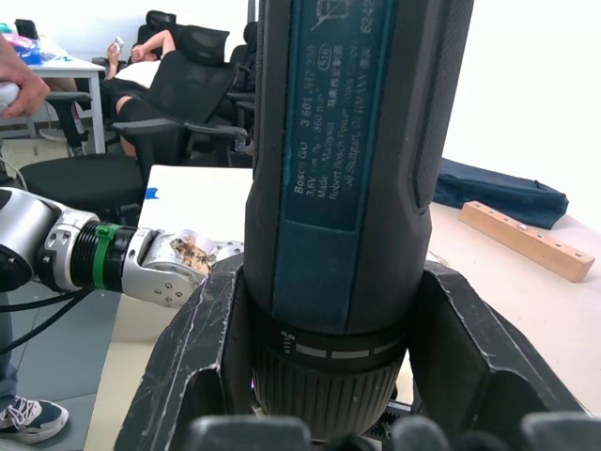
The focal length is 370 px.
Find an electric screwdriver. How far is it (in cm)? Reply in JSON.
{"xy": [358, 75], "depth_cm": 5.6}
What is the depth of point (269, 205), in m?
0.065
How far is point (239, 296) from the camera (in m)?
0.072
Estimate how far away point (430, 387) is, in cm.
7.3
